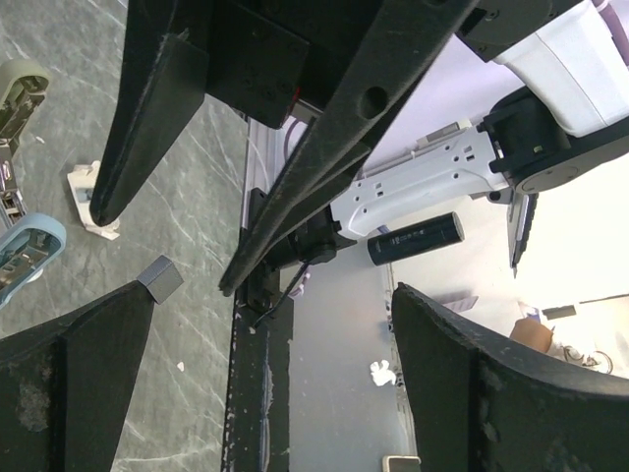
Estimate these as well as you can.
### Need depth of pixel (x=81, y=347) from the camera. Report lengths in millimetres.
95 mm

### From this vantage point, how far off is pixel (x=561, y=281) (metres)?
2.295 m

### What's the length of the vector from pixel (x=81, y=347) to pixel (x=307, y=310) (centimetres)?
61.0 cm

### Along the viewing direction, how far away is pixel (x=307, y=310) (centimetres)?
69.5 cm

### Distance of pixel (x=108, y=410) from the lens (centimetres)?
11.0 cm

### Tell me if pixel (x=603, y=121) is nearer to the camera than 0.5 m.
yes

